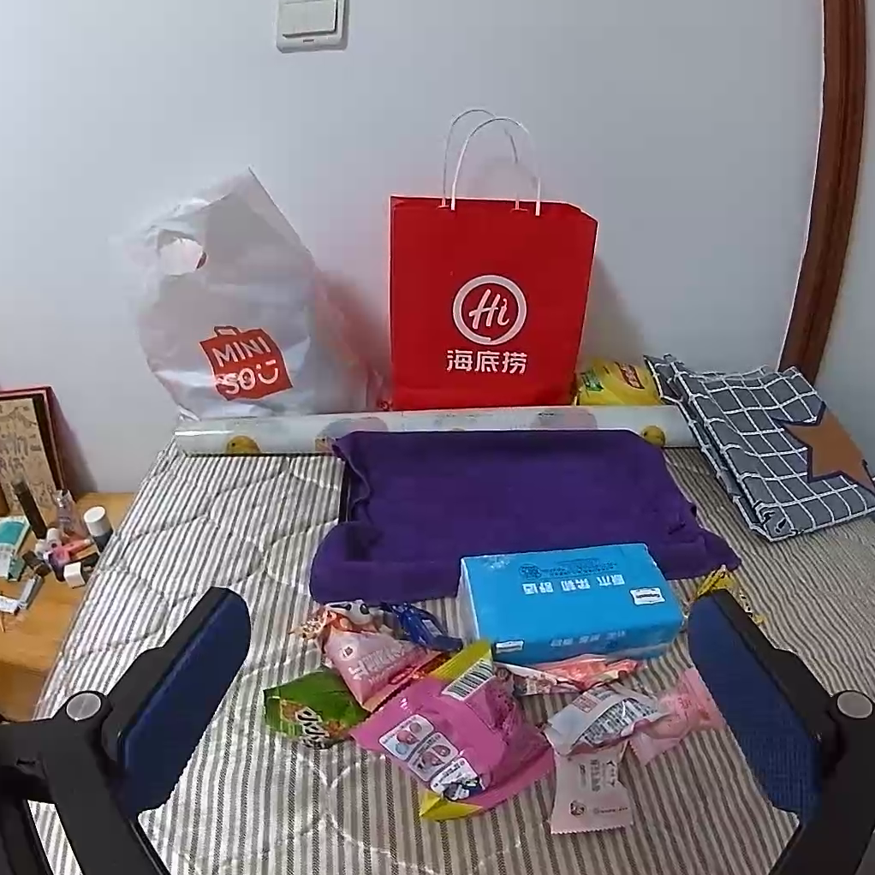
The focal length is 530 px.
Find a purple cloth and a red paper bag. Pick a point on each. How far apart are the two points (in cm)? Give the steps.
Purple cloth: pixel (429, 498), depth: about 53.1 cm
Red paper bag: pixel (486, 278), depth: about 56.7 cm
Difference across the image: about 24.6 cm
Depth difference = 56.7 - 53.1 = 3.6 cm
Distance = sqrt(difference across the image^2 + depth difference^2) = sqrt(24.6^2 + 3.6^2) = 24.9 cm
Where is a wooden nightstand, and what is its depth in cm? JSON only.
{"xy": [44, 626], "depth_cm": 49.9}
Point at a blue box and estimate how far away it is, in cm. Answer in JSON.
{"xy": [544, 606], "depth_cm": 35.0}
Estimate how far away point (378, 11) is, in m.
0.48
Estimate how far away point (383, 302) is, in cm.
68.9
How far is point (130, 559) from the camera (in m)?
0.42
